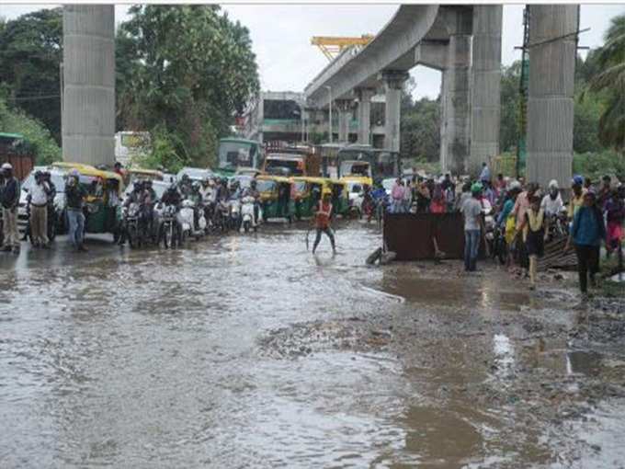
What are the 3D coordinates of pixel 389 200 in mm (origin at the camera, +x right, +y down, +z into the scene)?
(2737, -1229, 32781)

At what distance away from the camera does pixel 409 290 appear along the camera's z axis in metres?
14.3

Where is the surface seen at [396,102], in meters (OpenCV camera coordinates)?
(6.23, -9.77, 68.06)

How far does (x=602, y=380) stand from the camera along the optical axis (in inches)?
321

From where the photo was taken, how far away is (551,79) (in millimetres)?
25203

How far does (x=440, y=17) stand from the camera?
42844 mm

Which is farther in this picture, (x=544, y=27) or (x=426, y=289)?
(x=544, y=27)

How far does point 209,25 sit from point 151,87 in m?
4.23

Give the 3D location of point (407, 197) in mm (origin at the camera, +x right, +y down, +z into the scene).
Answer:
(3068, -1200, 29641)

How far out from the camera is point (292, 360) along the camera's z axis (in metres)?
8.77

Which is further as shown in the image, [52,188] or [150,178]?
[150,178]

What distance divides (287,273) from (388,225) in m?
2.85

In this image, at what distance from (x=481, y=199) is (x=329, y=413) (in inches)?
471

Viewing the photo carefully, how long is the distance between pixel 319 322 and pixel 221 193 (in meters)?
17.6

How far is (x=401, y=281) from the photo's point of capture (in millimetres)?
15414

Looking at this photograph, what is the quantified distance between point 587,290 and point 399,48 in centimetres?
4312

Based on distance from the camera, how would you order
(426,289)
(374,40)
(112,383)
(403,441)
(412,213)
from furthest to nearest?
(374,40) > (412,213) > (426,289) > (112,383) > (403,441)

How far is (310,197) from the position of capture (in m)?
36.5

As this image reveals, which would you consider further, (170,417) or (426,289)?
(426,289)

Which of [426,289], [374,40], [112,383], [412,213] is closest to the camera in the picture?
[112,383]

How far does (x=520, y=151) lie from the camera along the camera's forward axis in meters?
32.2

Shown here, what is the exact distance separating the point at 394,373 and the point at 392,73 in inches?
2332

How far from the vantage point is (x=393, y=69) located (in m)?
64.9
